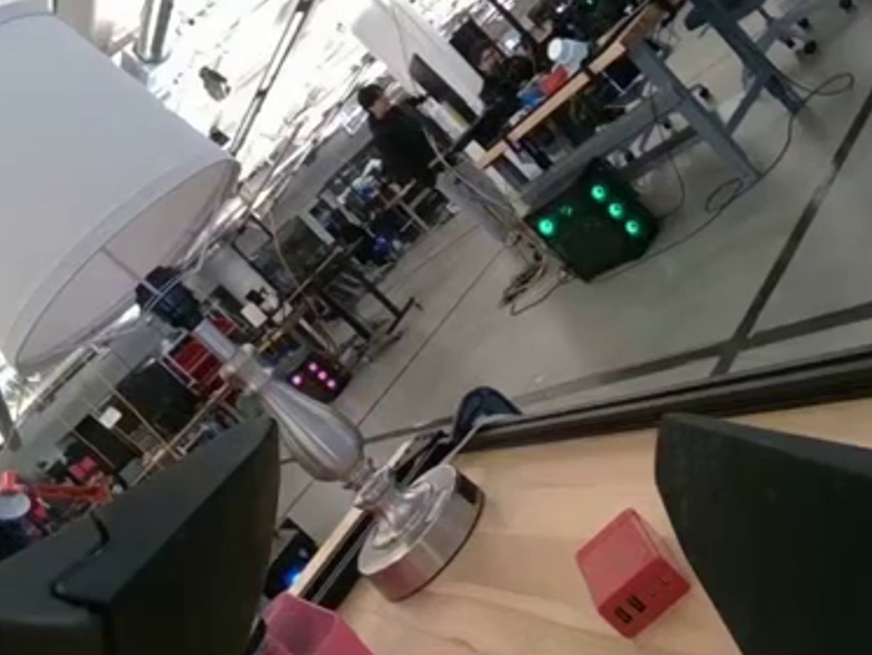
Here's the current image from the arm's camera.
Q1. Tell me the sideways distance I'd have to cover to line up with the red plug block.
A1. right: 10.6 cm

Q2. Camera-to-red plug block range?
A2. approx. 39.3 cm

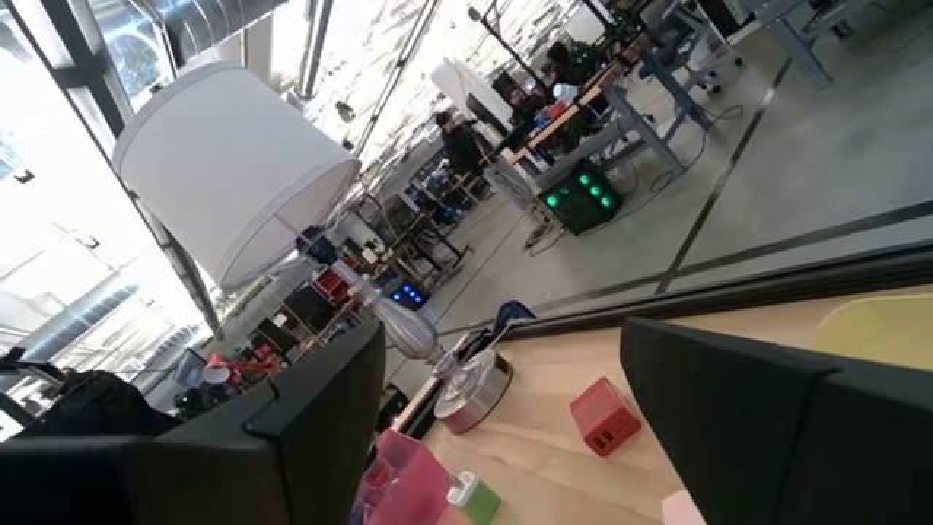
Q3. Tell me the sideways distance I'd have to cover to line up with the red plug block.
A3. right: 10.6 cm

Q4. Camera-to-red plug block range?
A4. approx. 39.3 cm

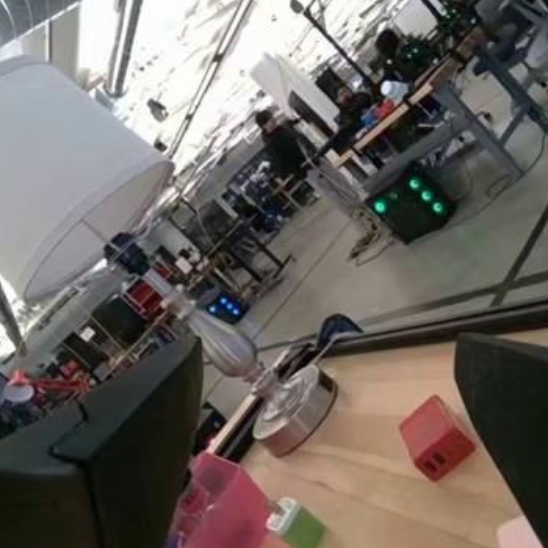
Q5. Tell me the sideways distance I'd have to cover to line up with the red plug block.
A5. right: 10.4 cm

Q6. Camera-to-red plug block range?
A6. approx. 39.3 cm

